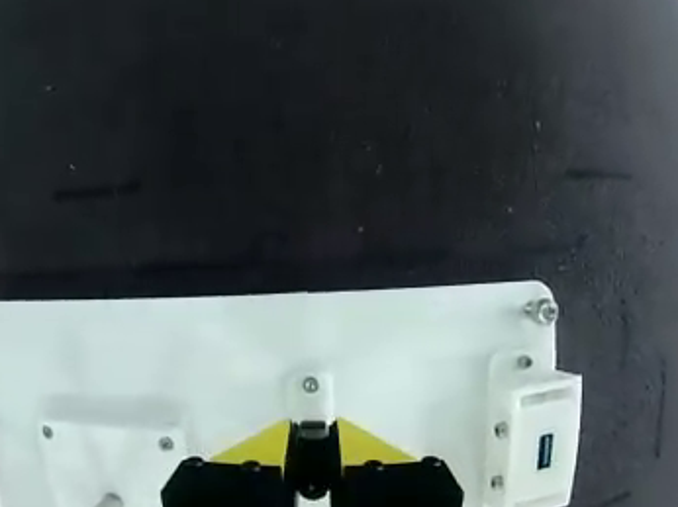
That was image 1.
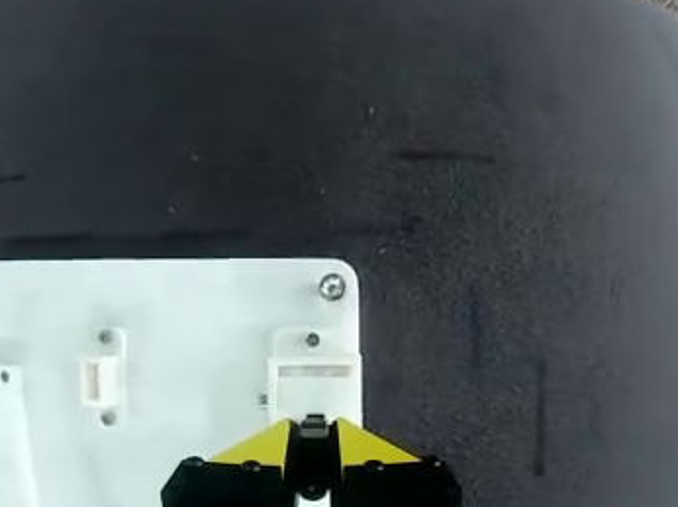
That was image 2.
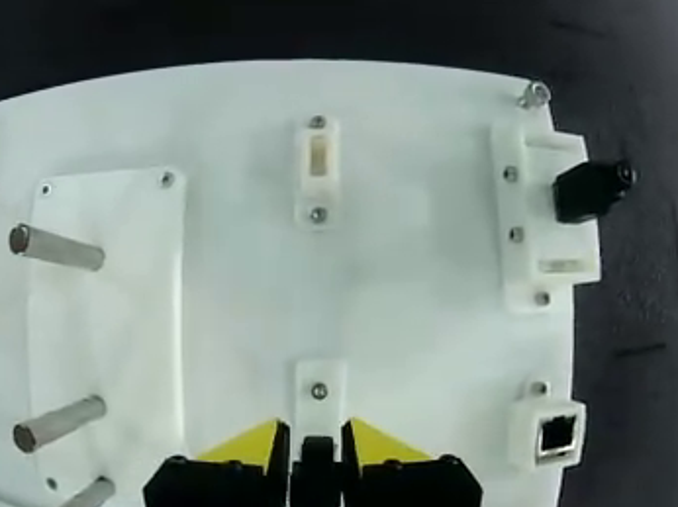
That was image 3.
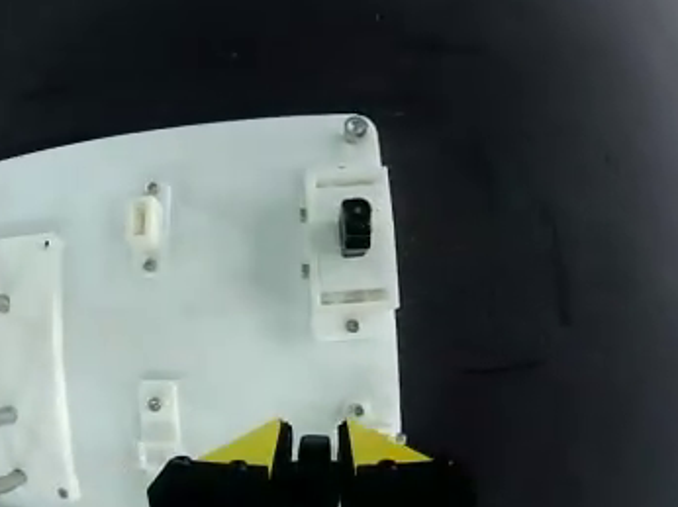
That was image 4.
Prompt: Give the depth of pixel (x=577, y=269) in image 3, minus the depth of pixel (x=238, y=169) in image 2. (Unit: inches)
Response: -1.8

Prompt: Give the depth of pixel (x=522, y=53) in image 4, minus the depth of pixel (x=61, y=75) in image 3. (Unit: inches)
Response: 2.1

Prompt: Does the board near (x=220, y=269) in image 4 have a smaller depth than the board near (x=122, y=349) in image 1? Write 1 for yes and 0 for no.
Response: 0

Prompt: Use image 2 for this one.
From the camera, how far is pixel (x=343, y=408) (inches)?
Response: 4.8

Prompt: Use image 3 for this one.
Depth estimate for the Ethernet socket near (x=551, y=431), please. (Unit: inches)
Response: 4.4

